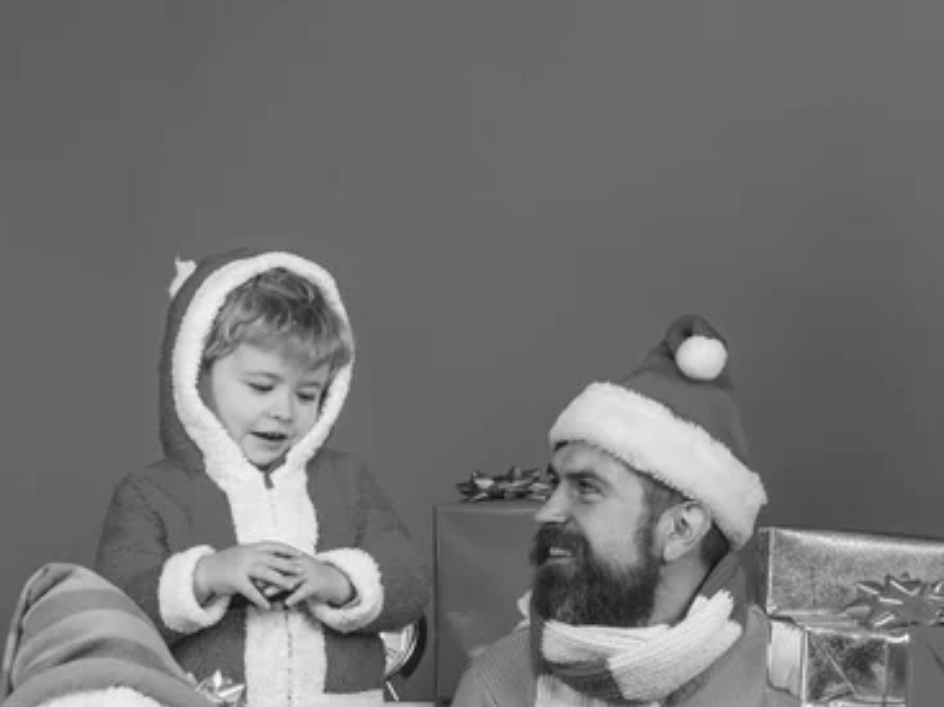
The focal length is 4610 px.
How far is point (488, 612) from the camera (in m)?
6.762
